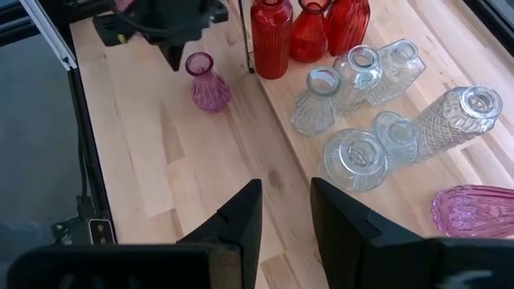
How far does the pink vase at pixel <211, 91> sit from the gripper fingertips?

32.6 cm

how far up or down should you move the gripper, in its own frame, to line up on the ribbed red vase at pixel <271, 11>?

Up by 9.6 cm

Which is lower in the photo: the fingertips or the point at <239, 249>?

The point at <239, 249>

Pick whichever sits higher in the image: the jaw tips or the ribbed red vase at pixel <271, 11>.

The ribbed red vase at pixel <271, 11>

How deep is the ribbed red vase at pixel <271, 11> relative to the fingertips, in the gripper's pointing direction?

25.2 cm

